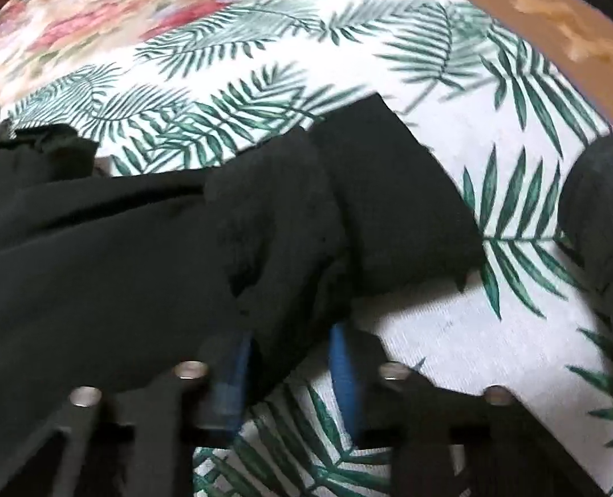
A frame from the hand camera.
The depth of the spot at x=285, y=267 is 113 millimeters.
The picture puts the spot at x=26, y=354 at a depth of 105 millimeters.
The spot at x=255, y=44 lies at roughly 250 millimeters from the camera.
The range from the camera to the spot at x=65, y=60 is 370 millimeters.
